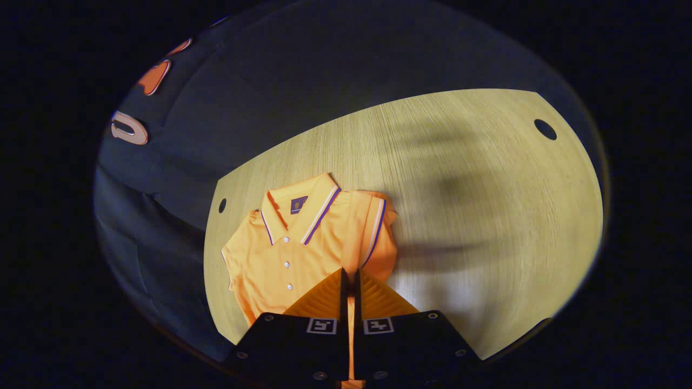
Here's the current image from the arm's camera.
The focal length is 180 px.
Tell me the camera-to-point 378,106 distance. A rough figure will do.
29 centimeters or so.
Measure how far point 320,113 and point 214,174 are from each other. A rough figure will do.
Around 49 centimeters.
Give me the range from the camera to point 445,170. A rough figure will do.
Around 19 centimeters.
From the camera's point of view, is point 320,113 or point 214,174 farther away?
Point 214,174 lies farther out.
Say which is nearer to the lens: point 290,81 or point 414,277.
Point 414,277 is in front.
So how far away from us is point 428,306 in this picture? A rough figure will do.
Looks like 14 centimeters.
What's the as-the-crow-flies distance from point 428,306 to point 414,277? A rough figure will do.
About 5 centimeters apart.
